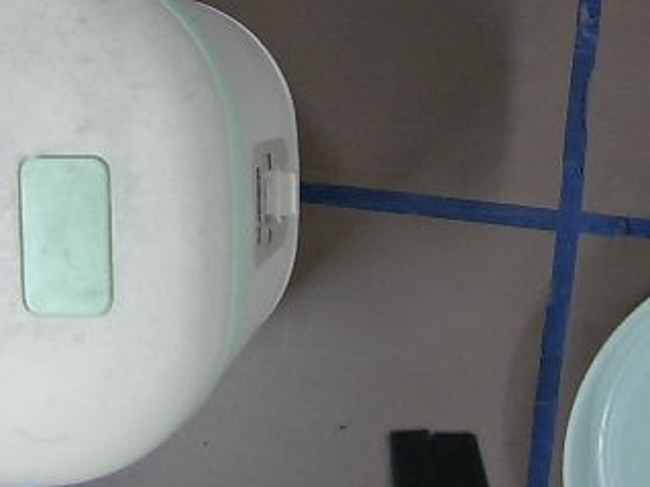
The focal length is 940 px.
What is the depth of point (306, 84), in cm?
44.2
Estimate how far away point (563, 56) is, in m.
0.428
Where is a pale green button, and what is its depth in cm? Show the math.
Location: (64, 188)
Edges: (66, 157), (66, 314)
Apparent size = 314 − 157 = 157 px
Actual size ≈ 4.4 cm
Depth = focal length × actual size ÷ apparent size = 940 × 4.4 ÷ 157 = 26.3 cm
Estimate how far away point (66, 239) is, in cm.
26.2
